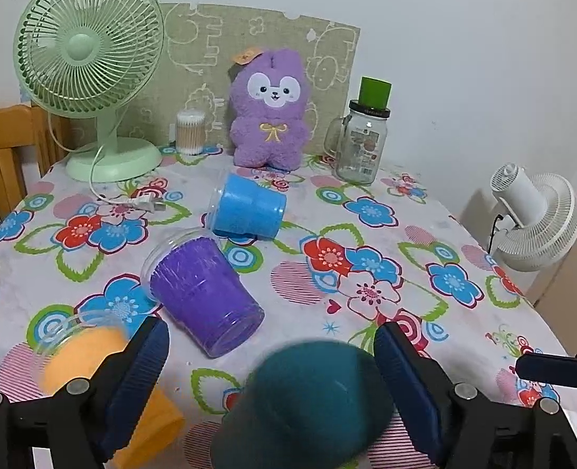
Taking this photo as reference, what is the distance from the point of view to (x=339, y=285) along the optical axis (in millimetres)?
330

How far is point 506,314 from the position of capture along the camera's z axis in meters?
0.33

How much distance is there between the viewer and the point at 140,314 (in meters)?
0.25

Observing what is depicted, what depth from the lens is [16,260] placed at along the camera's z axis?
0.871 feet

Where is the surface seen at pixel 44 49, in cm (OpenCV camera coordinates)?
(-30.6, -23.8, 27.5)

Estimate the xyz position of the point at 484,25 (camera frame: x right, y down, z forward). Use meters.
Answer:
(0.489, -0.506, 0.560)

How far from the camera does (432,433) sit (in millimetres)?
65

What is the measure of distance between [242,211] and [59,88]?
0.981ft

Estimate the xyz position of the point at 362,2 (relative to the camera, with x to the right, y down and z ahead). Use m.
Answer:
(0.154, -0.455, 0.510)

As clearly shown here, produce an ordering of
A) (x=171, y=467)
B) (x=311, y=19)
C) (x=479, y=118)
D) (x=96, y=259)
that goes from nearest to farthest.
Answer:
(x=171, y=467) < (x=96, y=259) < (x=311, y=19) < (x=479, y=118)

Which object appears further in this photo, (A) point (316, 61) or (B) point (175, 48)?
(A) point (316, 61)

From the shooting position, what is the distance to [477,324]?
1.001 ft

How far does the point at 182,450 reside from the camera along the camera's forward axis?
0.546 feet

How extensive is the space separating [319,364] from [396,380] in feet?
0.10

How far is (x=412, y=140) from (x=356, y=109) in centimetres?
26.3

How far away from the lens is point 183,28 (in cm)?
48.3

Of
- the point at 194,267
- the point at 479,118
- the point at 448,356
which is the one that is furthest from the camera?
the point at 479,118

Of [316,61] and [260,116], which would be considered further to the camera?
[316,61]

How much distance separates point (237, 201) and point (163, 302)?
0.474 ft

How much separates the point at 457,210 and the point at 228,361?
831mm

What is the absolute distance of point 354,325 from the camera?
0.941ft

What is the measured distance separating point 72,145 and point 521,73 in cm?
112.3
